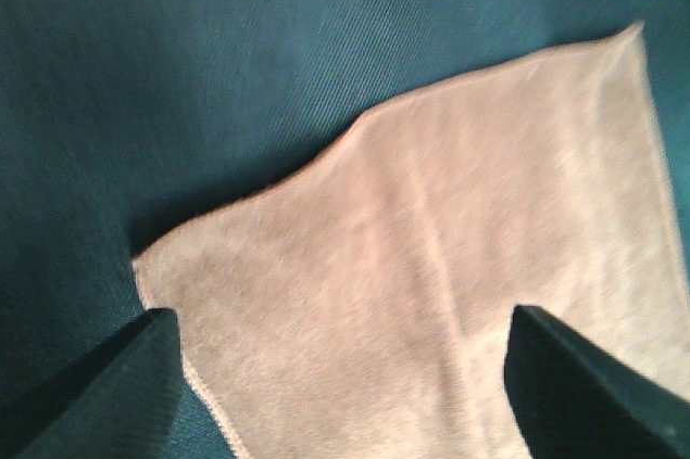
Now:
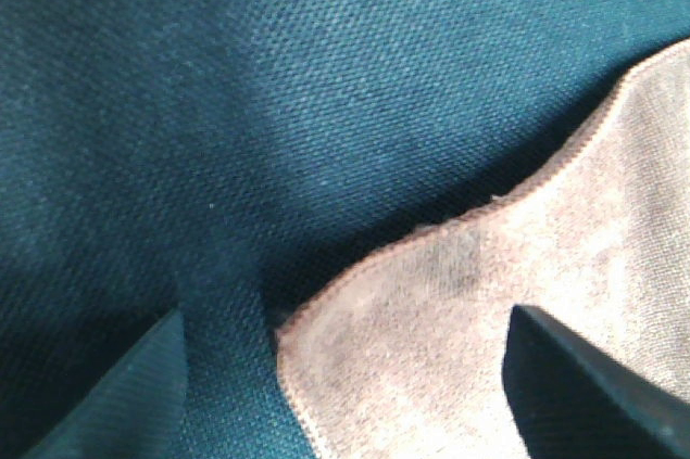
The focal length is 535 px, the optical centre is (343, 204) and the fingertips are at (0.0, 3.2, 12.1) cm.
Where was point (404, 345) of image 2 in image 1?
[226, 281]
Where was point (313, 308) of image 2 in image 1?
[159, 251]
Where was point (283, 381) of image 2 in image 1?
[143, 298]
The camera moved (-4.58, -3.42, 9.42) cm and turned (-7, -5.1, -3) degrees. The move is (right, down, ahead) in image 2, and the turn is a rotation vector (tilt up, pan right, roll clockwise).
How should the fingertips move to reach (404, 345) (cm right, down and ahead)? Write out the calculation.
In image 1: (226, 281)
Lens distortion: small
Corrected for the turn = (226, 281) rotated by (7, 5.1, 3) degrees = (274, 210)
Disparity in y = 210 − 345 = -135 px
Pixels from centre = 210 − 204 = 6 px
Depth = (focal length × move down − pixels from centre × move ahead) / disparity = (535 × (-3.42) − 6 × 9.42) / (-135) = (-1829.7 − 56.52) / (-135) = -1886.22 / (-135) = 14.0 cm
Right of the camera = (x − centre x) × depth / focal length = (404 − 343) × 14.0 / 535 = 1.6 cm
Down from the camera = (y − centre y) × depth / focal length = (345 − 204) × 14.0 / 535 = 3.7 cm
Offset = (right, down, depth) − fingertips = (1.6, 3.7, 14.0) − (0.0, 3.2, 12.1) = (1.6, 0.5, 1.9) cm
Is that point where the fingertips would close? no
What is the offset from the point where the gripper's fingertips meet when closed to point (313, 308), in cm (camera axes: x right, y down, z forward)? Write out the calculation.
In image 1: (159, 251)
Lens distortion: small
Corrected for the turn = (159, 251) rotated by (7, 5.1, 3) degrees = (211, 177)
Disparity in y = 177 − 308 = -131 px
Pixels from centre = 177 − 204 = -27 px
Depth = (focal length × move down − pixels from centre × move ahead) / disparity = (535 × (-3.42) − (-27) × 9.42) / (-131) = (-1829.7 − (-254.34)) / (-131) = -1575.36 / (-131) = 12.0 cm
Right of the camera = (x − centre x) × depth / focal length = (313 − 343) × 12.0 / 535 = -0.7 cm
Down from the camera = (y − centre y) × depth / focal length = (308 − 204) × 12.0 / 535 = 2.3 cm
Offset = (right, down, depth) − fingertips = (-0.7, 2.3, 12.0) − (0.0, 3.2, 12.1) = (-0.7, -0.9, -0.1) cm
Is that point where the fingertips would close? yes
